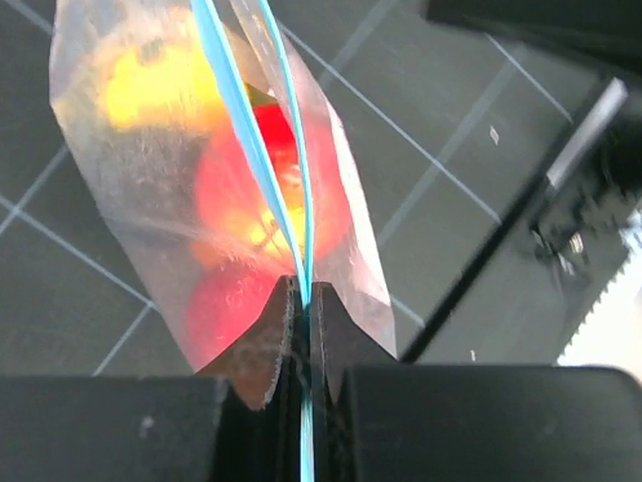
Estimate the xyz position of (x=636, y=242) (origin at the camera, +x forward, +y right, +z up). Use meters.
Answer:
(0.440, 0.274, -0.001)

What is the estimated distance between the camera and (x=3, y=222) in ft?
1.093

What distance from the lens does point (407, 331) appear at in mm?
406

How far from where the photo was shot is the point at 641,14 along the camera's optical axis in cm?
11.0

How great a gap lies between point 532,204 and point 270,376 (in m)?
0.387

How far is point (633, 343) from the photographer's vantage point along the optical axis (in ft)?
1.478

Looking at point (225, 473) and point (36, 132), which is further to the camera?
point (36, 132)

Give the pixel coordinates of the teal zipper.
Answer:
[235,105]

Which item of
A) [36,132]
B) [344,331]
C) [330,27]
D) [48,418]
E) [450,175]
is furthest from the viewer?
[450,175]

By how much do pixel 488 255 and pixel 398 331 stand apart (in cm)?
9.7

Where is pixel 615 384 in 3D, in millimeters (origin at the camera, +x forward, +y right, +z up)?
(35, 20, -10)

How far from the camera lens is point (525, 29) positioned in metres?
0.122

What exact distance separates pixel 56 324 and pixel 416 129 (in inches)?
11.66

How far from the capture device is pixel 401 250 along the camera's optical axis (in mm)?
397

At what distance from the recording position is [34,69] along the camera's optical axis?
326 millimetres

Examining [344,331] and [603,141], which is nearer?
[344,331]

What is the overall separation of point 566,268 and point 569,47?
34.3cm

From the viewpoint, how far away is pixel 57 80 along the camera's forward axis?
1.073 feet
